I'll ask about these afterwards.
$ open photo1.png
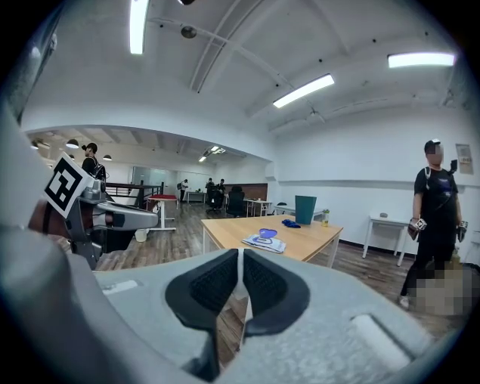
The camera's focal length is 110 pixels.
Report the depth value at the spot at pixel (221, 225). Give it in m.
around 0.9 metres

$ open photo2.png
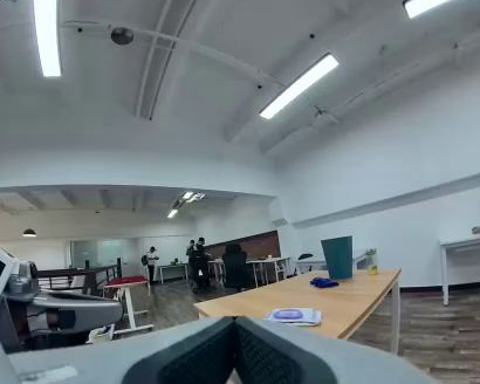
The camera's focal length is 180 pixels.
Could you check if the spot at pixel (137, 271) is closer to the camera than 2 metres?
no

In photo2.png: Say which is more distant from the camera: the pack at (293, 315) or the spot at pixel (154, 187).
the spot at pixel (154, 187)

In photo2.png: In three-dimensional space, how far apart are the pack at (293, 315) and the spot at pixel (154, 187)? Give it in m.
around 2.6 metres

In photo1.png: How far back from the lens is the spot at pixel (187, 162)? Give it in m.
around 5.8 metres

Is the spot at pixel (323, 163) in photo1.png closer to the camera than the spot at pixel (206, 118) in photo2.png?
yes

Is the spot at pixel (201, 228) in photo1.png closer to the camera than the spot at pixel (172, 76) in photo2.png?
no

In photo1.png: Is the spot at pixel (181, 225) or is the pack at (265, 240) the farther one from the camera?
the spot at pixel (181, 225)

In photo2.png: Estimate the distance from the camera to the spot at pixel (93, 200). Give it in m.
around 4.7 metres

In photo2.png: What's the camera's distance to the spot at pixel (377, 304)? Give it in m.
around 0.6 metres

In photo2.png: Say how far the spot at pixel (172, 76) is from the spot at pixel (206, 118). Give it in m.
around 1.0 metres

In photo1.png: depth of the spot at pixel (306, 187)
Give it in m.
around 2.9 metres

